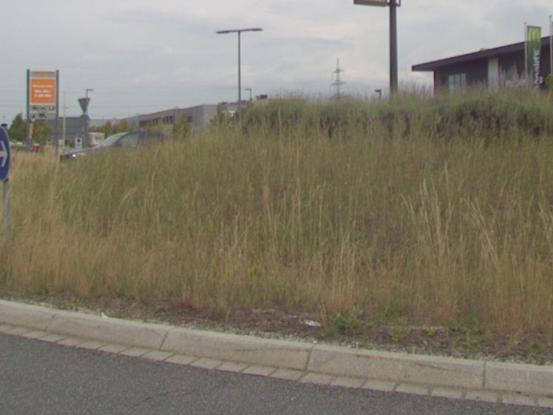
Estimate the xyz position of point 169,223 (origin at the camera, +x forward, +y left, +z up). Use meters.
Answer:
(8.74, 1.20, -0.17)

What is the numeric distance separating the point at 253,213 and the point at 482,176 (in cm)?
281

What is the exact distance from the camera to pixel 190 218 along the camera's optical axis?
912cm

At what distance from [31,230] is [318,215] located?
370 cm

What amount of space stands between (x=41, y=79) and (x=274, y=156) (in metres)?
51.9

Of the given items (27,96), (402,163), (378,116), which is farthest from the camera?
(27,96)

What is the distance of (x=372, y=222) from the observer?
316 inches

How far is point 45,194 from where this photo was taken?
11754 mm

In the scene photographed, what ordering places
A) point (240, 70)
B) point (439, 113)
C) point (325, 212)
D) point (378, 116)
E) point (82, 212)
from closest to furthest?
point (325, 212)
point (82, 212)
point (439, 113)
point (378, 116)
point (240, 70)

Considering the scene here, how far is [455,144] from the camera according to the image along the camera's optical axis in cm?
1085

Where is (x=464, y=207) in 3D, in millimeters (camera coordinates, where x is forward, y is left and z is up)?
(8006, -1963, 9)

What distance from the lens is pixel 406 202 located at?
866 cm

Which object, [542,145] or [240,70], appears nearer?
[542,145]

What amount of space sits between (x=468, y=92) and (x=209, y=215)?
24.0 feet

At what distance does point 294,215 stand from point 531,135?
4808 millimetres

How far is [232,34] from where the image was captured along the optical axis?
38.6m

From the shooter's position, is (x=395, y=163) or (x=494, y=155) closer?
(x=494, y=155)

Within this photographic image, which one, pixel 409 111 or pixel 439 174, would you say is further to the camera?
pixel 409 111

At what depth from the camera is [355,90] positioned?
541 inches

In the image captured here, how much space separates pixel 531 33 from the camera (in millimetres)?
57252

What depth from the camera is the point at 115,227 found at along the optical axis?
9.39m

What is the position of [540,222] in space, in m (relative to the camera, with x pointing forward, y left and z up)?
(7.53, -2.58, -0.14)

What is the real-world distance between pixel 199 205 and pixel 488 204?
136 inches
